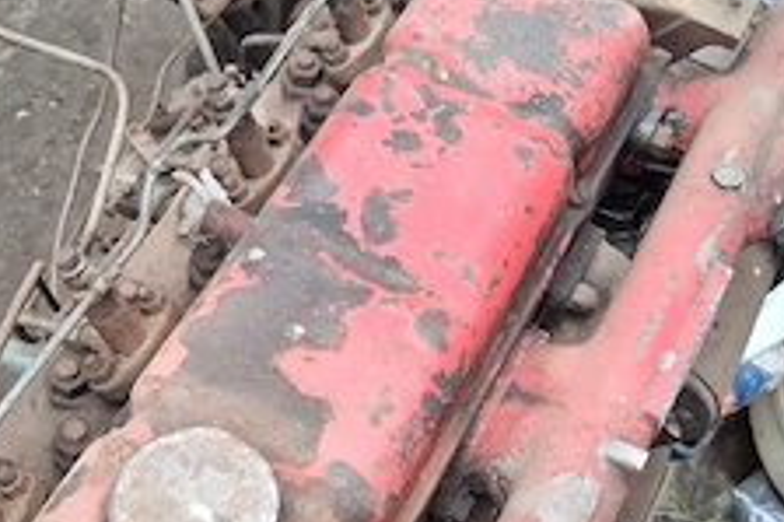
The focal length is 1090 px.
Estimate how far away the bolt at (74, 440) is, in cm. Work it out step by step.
Opposite edges: (86, 421), (56, 464)
Physical size ~ 2.4 cm
Size in pixels = sqrt((86 - 56)**2 + (464 - 421)**2) = 52 px
Depth = focal length * physical size / size in pixels = 1090 * 2.4 / 52 = 50.3 cm
